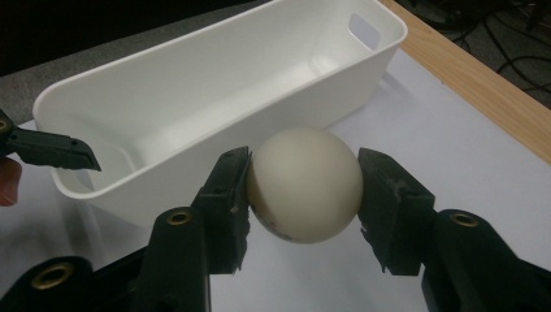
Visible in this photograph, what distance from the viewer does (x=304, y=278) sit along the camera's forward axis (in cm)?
22.6

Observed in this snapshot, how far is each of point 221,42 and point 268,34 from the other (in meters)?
0.05

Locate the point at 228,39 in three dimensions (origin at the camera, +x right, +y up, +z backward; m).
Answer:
(-0.041, 0.102, -0.248)

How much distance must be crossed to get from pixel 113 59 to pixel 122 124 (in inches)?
47.66

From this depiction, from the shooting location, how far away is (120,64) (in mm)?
209

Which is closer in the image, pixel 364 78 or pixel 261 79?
pixel 364 78

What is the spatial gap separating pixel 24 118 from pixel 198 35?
1256 millimetres

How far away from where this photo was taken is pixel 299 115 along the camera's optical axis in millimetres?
231

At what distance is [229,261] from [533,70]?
1675mm

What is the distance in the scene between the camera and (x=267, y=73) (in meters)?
0.32

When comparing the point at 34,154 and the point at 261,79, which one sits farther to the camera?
the point at 261,79

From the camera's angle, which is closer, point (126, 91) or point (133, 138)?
point (126, 91)

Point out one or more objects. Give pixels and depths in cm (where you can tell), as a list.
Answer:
- ball (303, 183)
- bin (195, 83): 26.5 cm
- white sheet (455, 150): 28.8 cm

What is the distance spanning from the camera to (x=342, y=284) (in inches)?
8.85

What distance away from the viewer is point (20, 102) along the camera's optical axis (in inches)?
44.32

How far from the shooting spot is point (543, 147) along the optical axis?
1.023 feet

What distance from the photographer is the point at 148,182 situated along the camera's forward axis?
18.0 centimetres

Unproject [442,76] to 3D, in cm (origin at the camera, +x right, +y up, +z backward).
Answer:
(22.1, 10.5, -37.0)
